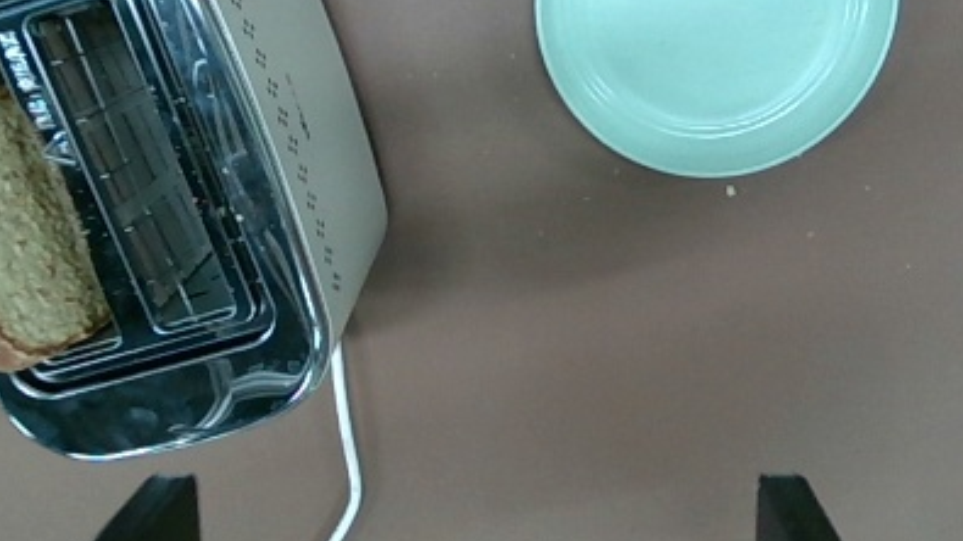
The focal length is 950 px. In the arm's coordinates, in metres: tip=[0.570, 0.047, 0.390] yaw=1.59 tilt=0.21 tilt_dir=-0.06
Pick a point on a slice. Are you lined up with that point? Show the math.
Slice: at (1, 232)
Going straight down, the gripper lands at: (534, 43)
Offset right in the picture ≈ -0.203 m
Offset up in the picture ≈ -0.030 m
Picture right, in the arm's axes = (cos(yaw), sin(yaw)) = (cos(1.59), sin(1.59)) = (-0.019, 1.000)
Picture up, in the arm's axes = (-sin(yaw), cos(yaw)) = (-1.000, -0.019)
Move = offset right * picture right + offset up * picture up = -0.203 * (-0.019, 1.000) + (-0.030) * (-1.000, -0.019) = (0.034, -0.202) m
Target = tip + move = (0.570, 0.047) + (0.034, -0.202) = (0.604, -0.155) m
Distance to move = sqrt(0.034^2 + (-0.202)^2) = 0.205 m
Lined up (within 0.02 m)? 0.205 >= 0.02, so no
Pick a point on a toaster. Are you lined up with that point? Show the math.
Toaster: at (279, 91)
Going straight down, the gripper lands at: (534, 43)
Offset right in the picture ≈ -0.107 m
Offset up in the picture ≈ 0.009 m (measured parallel to the ground, though from here the point appears below the landing spot)
Picture right, in the arm's axes = (cos(yaw), sin(yaw)) = (cos(1.59), sin(1.59)) = (-0.019, 1.000)
Picture up, in the arm's axes = (-sin(yaw), cos(yaw)) = (-1.000, -0.019)
Move = offset right * picture right + offset up * picture up = -0.107 * (-0.019, 1.000) + 0.009 * (-1.000, -0.019) = (-0.007, -0.107) m
Target = tip + move = (0.570, 0.047) + (-0.007, -0.107) = (0.563, -0.060) m
Distance to move = sqrt((-0.007)^2 + (-0.107)^2) = 0.107 m
Lined up (within 0.02 m)? 0.107 >= 0.02, so no
